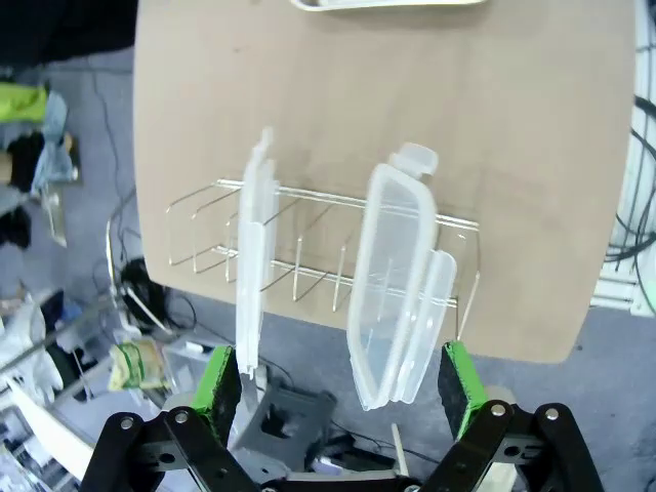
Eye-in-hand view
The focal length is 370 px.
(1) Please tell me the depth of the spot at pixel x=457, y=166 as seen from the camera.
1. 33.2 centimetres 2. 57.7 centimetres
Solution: 1. 33.2 centimetres
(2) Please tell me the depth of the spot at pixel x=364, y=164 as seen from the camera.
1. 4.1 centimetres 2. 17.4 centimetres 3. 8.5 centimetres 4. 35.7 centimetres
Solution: 4. 35.7 centimetres
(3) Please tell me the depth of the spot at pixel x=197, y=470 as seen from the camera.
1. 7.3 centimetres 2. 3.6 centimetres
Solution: 1. 7.3 centimetres
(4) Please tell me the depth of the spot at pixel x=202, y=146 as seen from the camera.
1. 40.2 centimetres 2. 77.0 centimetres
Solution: 1. 40.2 centimetres
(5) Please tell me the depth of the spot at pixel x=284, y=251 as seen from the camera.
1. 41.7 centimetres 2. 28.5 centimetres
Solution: 1. 41.7 centimetres
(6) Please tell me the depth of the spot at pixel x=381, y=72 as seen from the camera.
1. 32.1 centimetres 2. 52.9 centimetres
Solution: 1. 32.1 centimetres
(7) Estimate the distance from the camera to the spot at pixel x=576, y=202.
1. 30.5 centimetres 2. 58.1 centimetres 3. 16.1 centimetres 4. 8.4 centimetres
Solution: 1. 30.5 centimetres
